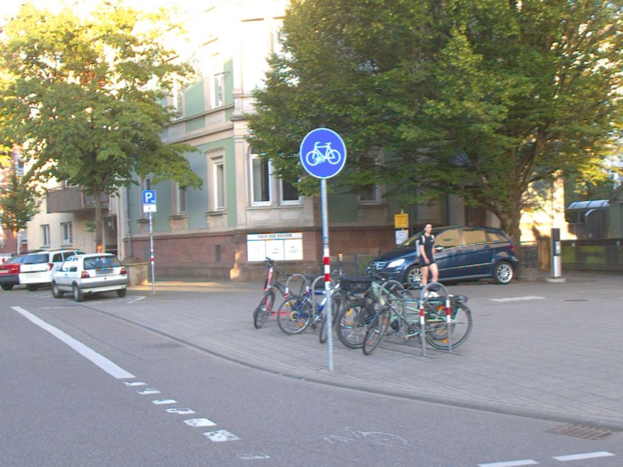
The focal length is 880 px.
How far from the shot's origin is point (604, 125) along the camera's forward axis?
90.8ft

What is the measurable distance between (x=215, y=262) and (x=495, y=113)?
15.9 metres

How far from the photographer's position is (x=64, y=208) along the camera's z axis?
4529cm

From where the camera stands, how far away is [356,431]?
7.75 meters

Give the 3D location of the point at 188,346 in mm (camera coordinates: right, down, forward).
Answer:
(-2098, 1831, 14917)

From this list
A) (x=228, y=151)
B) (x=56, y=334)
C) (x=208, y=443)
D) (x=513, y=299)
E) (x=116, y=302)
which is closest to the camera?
(x=208, y=443)

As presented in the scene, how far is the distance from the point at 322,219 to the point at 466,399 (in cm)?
2406

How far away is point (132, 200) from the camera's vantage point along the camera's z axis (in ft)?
138

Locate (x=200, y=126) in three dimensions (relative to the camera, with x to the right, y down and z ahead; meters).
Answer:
(-4.57, -4.21, 36.42)

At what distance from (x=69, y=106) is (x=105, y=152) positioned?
327 centimetres

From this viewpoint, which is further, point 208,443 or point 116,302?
point 116,302

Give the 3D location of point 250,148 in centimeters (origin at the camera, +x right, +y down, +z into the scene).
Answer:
(-223, -295, 3218)

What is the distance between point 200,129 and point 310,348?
23966 mm

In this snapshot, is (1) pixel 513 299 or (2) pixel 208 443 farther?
(1) pixel 513 299

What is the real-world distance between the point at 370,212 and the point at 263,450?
27.7m

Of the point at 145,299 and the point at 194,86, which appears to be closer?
the point at 145,299

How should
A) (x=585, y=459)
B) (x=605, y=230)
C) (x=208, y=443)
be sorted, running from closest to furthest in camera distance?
(x=585, y=459) → (x=208, y=443) → (x=605, y=230)

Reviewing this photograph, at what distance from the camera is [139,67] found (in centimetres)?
3352

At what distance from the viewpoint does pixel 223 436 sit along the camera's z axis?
7572 millimetres

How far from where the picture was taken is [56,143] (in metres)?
34.9

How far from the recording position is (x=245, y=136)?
1265 inches

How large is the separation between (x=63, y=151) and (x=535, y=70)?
52.7 ft

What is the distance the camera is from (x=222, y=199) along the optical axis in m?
36.1
